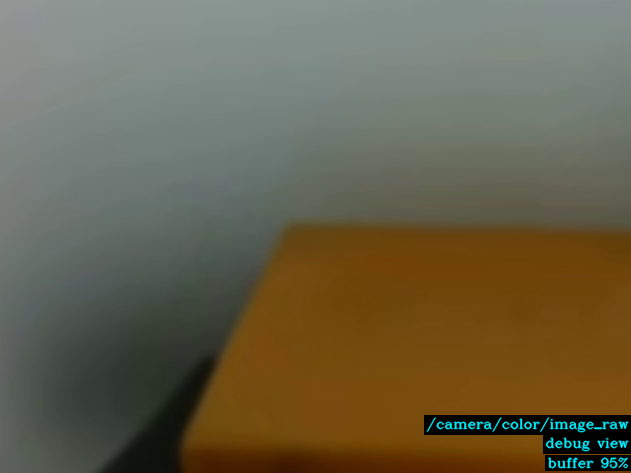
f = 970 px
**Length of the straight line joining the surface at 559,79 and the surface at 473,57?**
Approximately 12 mm.

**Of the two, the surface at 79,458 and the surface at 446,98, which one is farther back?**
The surface at 79,458.

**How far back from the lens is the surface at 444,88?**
Approximately 126 mm.

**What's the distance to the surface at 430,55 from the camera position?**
Approximately 124 mm.

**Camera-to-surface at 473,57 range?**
Approximately 124 mm.

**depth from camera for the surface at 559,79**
Approximately 124 mm.

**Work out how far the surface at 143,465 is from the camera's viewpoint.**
Approximately 109 mm.

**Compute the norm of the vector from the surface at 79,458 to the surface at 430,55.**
Approximately 81 mm.

